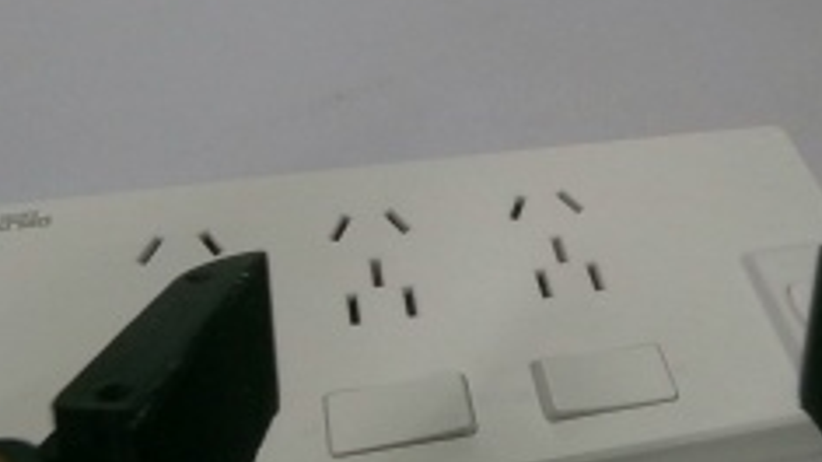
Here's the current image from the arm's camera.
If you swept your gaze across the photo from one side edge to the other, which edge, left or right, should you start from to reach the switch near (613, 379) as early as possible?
right
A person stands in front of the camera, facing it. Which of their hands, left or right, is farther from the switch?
right
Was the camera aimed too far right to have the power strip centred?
no
